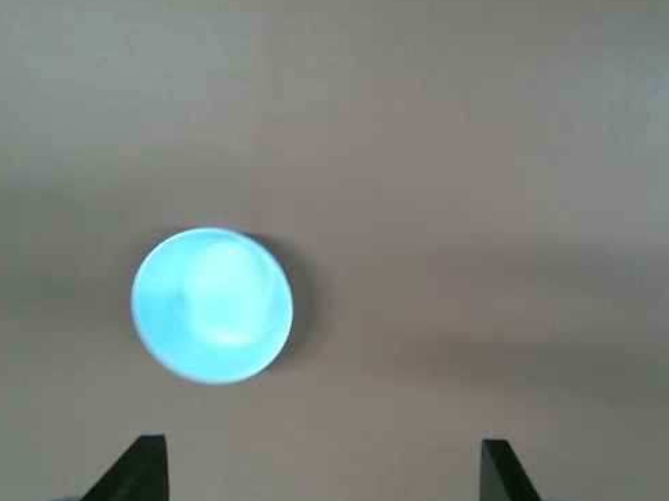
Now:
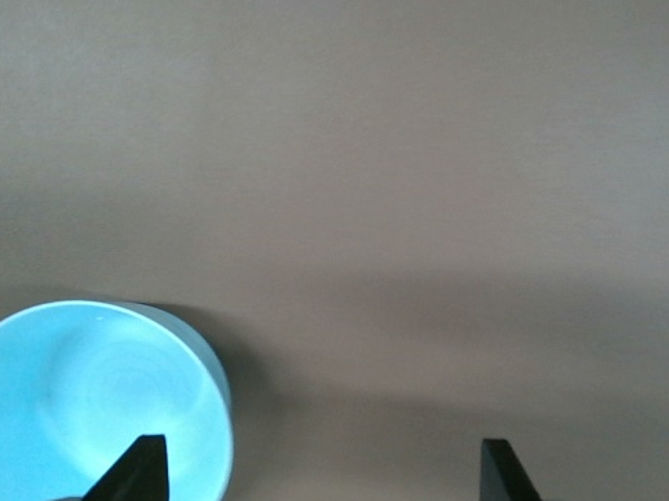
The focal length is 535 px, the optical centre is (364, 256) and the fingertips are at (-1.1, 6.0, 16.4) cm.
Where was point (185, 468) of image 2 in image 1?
[258, 333]
